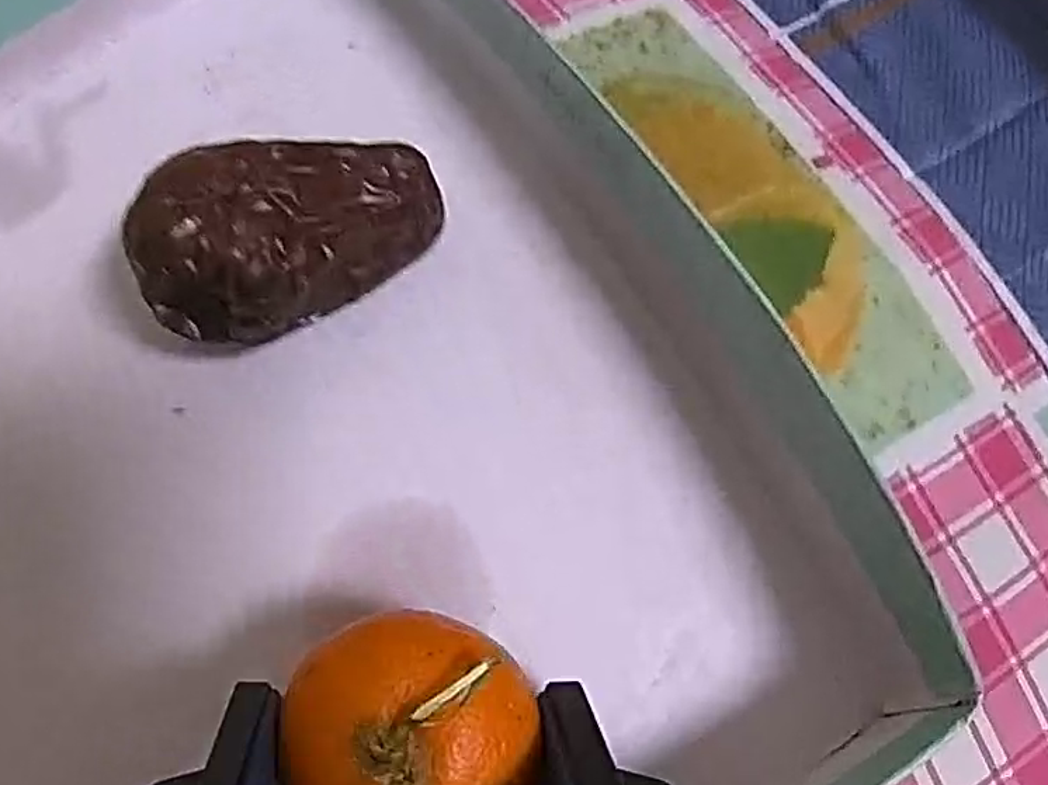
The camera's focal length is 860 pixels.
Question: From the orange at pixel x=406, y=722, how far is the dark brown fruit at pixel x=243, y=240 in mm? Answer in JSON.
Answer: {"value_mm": 79}

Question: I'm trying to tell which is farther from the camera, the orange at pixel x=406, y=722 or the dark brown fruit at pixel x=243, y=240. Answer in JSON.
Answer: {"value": "dark brown fruit"}

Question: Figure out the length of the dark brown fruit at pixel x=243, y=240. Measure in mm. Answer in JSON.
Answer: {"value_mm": 53}

